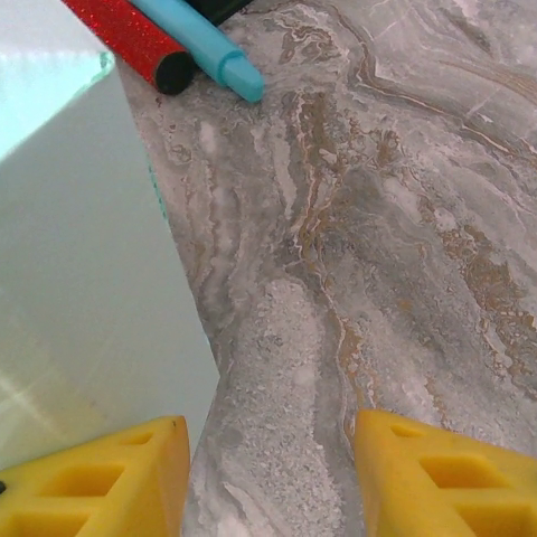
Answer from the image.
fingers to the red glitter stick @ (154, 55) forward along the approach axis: 31.0cm
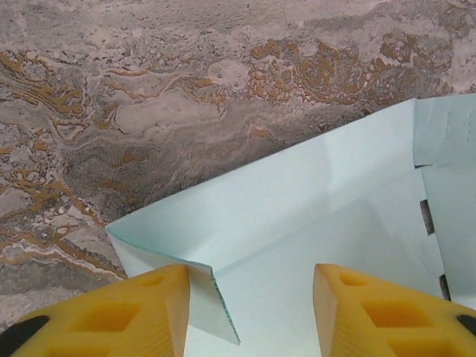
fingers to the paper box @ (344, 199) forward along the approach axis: 6.6cm
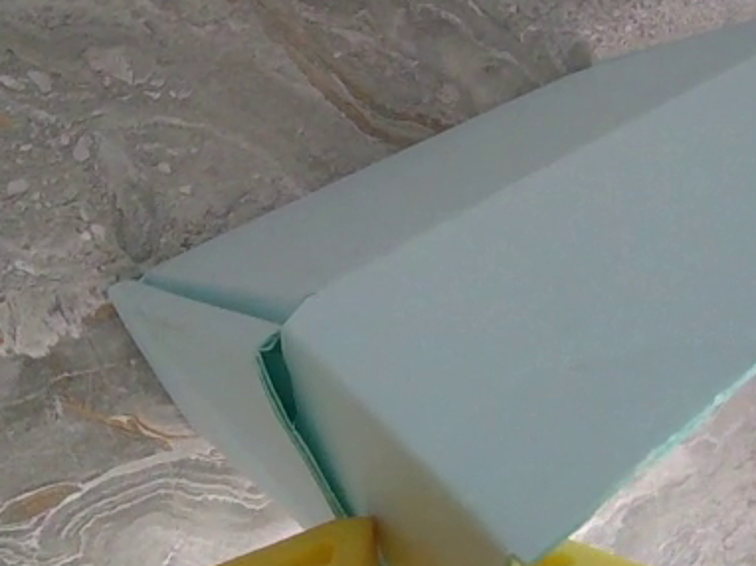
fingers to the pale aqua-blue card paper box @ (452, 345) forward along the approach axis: 0.7cm
